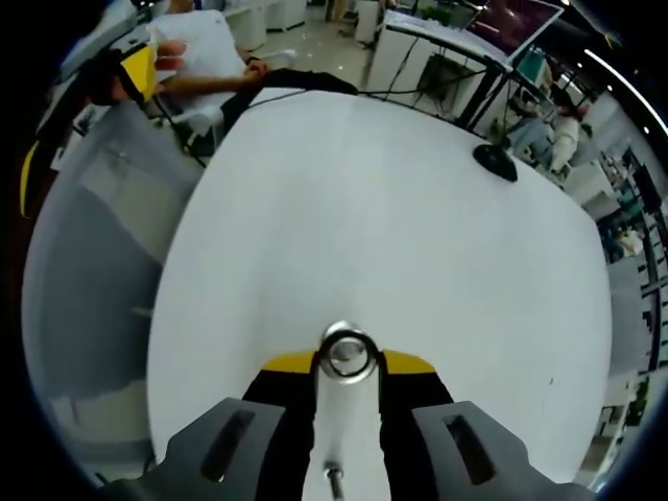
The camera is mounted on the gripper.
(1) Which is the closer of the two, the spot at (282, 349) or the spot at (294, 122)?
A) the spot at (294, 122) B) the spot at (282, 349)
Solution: B
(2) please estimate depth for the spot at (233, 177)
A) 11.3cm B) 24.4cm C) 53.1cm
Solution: B
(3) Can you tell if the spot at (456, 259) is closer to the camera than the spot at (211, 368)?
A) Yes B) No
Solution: B
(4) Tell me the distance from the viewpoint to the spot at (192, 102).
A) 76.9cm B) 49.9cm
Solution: B
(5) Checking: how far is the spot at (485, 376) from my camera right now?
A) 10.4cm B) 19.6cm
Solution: B
